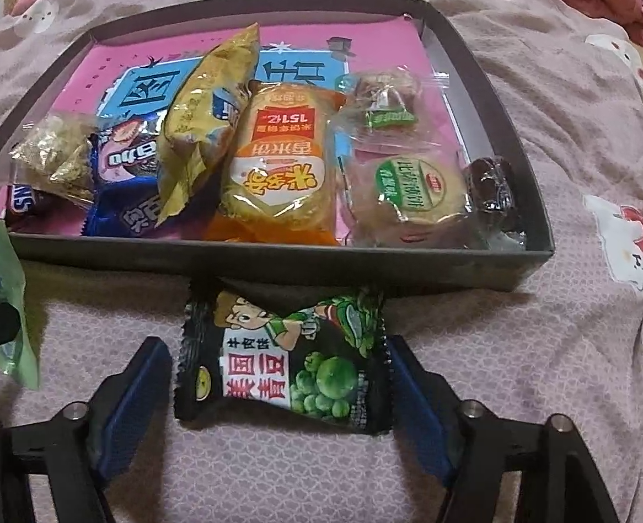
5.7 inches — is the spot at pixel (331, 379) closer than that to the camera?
yes

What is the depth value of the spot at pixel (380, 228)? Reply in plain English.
About 4.4 inches.

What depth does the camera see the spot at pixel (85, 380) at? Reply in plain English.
About 4.1 inches.

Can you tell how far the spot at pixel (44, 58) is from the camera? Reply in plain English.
It's 8.8 inches away.

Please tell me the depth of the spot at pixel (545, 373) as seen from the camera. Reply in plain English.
Estimated at 4.1 inches.

